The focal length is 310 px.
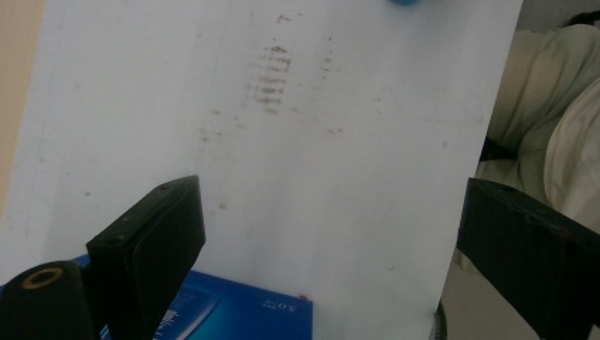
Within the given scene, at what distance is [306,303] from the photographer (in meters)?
0.325

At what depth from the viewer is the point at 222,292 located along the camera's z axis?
312 mm

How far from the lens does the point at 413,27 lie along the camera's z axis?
322mm

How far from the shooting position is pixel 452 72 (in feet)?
1.059

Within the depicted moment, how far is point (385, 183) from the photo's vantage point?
32.9 cm

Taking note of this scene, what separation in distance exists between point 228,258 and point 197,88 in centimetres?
18.9

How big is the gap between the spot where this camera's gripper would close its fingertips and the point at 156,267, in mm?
63

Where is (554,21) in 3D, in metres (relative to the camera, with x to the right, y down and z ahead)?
(0.811, -0.474, 0.976)

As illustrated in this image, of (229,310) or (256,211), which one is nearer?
(229,310)

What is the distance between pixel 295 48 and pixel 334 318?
29.6 centimetres

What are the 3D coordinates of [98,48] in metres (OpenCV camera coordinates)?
(-0.223, -0.134, 0.337)

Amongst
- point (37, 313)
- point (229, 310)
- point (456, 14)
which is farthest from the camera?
point (456, 14)

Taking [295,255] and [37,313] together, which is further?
[295,255]

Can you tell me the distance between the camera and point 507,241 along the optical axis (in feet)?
0.241

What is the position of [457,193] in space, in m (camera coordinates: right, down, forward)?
(0.168, 0.025, 0.327)

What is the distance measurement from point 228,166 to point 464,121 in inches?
10.14

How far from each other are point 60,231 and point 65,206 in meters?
0.030

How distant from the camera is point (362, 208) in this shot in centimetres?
33.1

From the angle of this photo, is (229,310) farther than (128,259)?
Yes

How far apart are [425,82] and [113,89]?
1.112ft

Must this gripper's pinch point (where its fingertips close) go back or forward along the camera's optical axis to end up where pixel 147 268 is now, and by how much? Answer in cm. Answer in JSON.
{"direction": "back", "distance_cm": 4.8}

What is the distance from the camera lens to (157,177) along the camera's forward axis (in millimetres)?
340

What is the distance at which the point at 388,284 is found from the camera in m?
0.334

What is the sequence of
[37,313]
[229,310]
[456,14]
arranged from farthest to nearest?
[456,14] → [229,310] → [37,313]

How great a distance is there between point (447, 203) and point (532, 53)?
0.276 m

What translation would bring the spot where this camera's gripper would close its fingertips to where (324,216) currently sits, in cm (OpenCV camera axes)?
(1.7, 4.2, 22.0)

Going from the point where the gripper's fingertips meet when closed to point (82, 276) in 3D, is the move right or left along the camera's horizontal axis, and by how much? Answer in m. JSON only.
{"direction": "left", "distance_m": 0.050}
